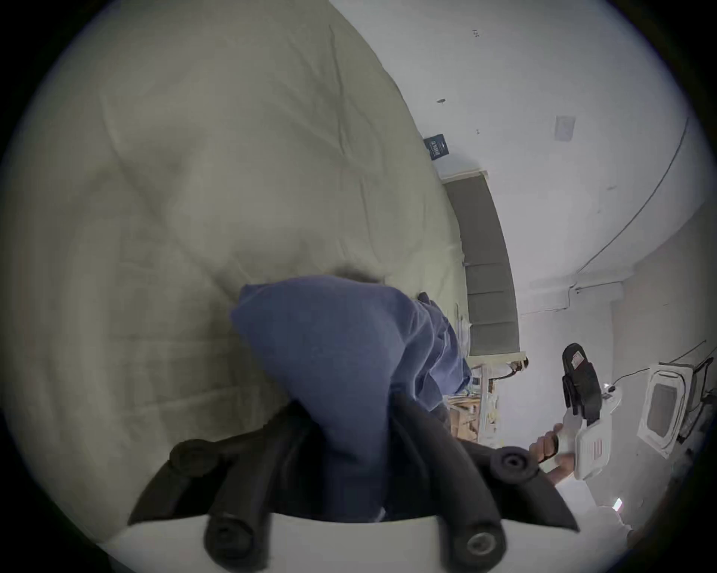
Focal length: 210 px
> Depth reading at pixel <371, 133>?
9.7 inches
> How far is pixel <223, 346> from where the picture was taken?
3.1 inches
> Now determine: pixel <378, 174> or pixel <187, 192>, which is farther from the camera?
Pixel <378, 174>
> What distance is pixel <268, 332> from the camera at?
2.8 inches
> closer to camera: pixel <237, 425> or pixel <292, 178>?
Pixel <237, 425>
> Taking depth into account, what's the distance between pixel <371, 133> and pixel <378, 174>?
2.8 inches
